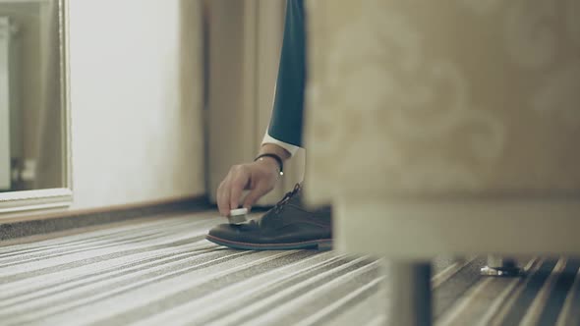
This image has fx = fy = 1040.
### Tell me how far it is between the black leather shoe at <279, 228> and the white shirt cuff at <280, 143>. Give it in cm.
15 cm

